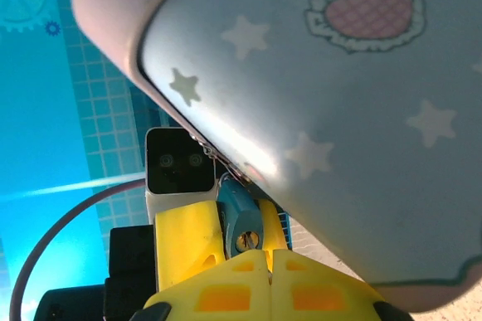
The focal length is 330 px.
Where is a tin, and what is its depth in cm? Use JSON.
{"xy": [373, 109], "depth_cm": 5.4}
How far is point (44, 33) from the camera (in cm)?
64.5
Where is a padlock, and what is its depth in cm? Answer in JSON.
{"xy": [241, 212], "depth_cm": 11.3}
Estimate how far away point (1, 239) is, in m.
0.661
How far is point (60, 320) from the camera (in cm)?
20.3
